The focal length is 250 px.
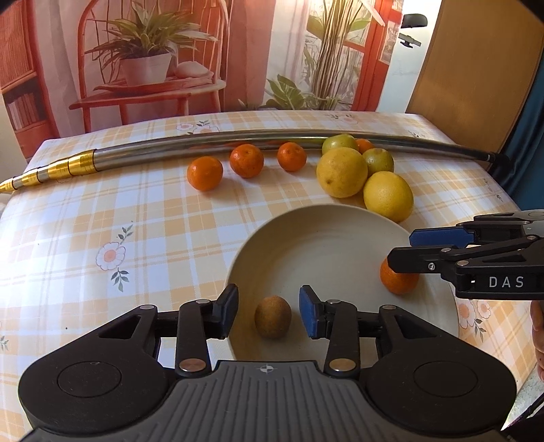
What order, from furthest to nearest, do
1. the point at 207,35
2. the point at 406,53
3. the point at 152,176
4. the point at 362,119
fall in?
the point at 406,53 → the point at 207,35 → the point at 362,119 → the point at 152,176

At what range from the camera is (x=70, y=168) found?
24.7 cm

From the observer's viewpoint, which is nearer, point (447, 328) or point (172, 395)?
point (172, 395)

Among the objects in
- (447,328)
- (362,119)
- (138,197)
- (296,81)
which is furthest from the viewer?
(296,81)

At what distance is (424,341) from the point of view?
64mm

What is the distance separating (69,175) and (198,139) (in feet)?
0.597

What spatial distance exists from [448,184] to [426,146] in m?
0.085

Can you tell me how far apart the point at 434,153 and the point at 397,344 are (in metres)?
0.462

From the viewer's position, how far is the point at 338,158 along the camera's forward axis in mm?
248

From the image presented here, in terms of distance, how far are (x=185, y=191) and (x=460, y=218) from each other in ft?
1.205

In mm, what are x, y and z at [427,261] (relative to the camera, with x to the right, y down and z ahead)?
(105, 21, 143)

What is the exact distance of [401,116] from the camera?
519mm

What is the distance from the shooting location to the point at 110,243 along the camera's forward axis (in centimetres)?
20.9

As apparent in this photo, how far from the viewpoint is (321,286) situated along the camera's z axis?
7.91 inches

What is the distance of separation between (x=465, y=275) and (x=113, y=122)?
0.818 m

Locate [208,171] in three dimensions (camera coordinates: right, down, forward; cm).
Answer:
(-5.9, -5.9, 24.7)

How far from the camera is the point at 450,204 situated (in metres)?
0.304

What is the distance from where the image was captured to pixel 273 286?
0.196m

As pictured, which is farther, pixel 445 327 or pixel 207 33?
pixel 207 33

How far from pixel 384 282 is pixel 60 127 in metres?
0.870

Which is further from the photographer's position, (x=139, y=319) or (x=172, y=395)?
(x=139, y=319)

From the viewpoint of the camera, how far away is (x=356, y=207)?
232mm

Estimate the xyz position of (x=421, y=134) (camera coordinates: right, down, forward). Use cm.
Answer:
(34.2, -21.3, 46.0)
